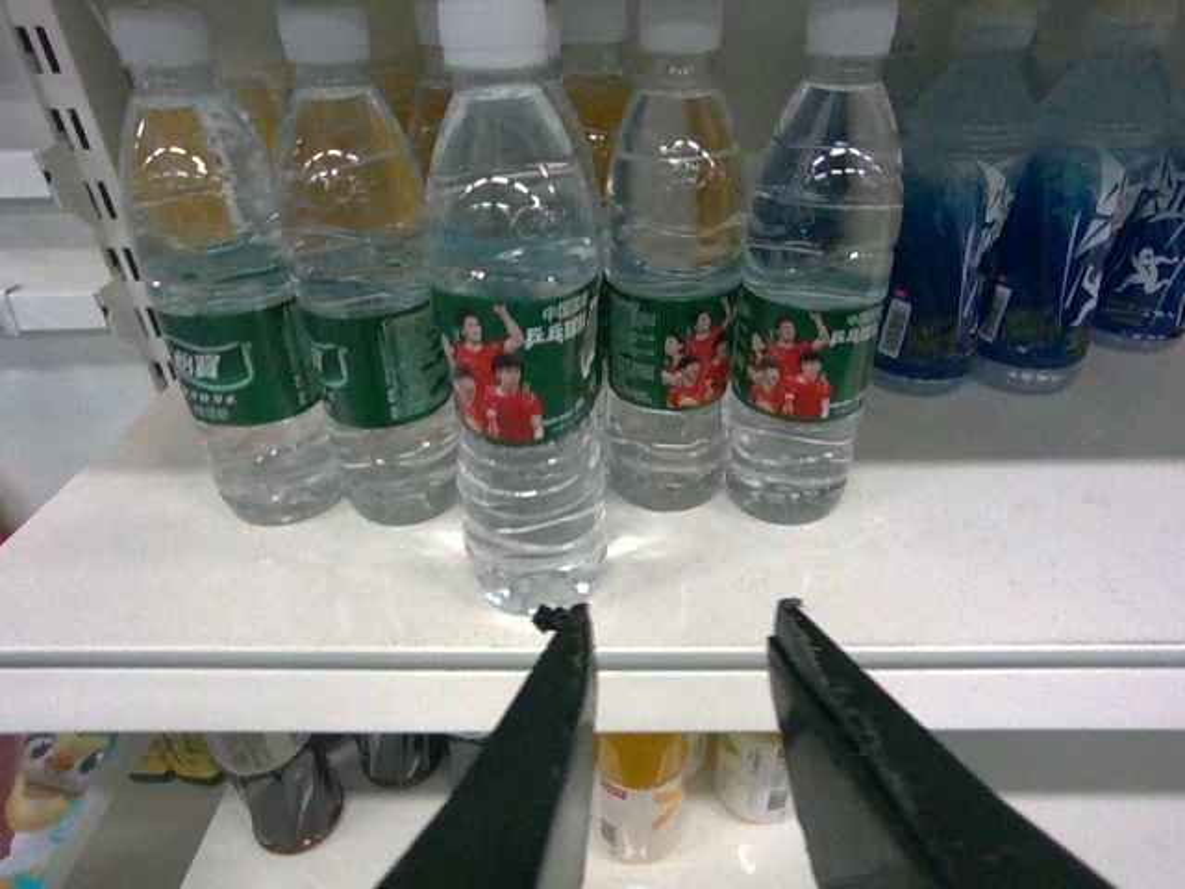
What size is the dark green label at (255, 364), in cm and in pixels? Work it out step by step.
Physical size ≈ 5.5 cm
Opposite edges: (178, 372), (307, 359)
Apparent size = √((307 - 178)² + (372 - 359)²) = 130 px
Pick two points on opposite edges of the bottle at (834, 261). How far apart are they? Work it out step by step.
Physical size ≈ 5.8 cm
Opposite edges: (747, 249), (889, 269)
Apparent size = √((889 - 747)² + (269 - 249)²) = 143 px
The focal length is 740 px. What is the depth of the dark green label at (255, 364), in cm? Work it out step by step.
Distance from the camera = focal length · physical size / apparent size = 740 · 5.5 / 130 = 31.3 cm
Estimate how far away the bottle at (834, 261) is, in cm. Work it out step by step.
Distance from the camera = focal length · physical size / apparent size = 740 · 5.8 / 143 = 30.0 cm
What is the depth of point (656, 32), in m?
0.276
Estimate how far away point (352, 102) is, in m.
0.284
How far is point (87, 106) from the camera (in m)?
0.516
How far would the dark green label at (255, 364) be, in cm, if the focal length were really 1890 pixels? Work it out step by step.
Distance from the camera = focal length · physical size / apparent size = 1890 · 5.5 / 130 = 80.0 cm
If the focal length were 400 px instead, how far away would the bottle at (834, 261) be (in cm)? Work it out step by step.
Distance from the camera = focal length · physical size / apparent size = 400 · 5.8 / 143 = 16.2 cm
